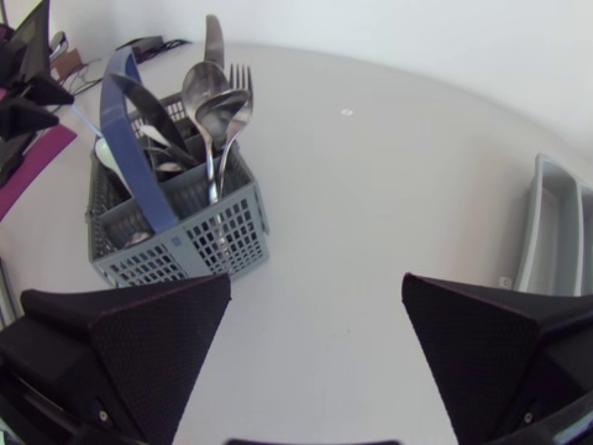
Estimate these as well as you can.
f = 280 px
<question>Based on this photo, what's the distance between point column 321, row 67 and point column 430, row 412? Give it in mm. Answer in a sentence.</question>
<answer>The distance is about 691 mm.</answer>
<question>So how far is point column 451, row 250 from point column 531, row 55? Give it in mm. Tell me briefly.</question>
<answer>About 531 mm apart.</answer>
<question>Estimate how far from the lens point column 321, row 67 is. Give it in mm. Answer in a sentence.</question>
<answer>It's 605 mm away.</answer>
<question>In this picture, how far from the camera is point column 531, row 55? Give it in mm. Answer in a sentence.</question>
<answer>The camera is 371 mm from point column 531, row 55.</answer>
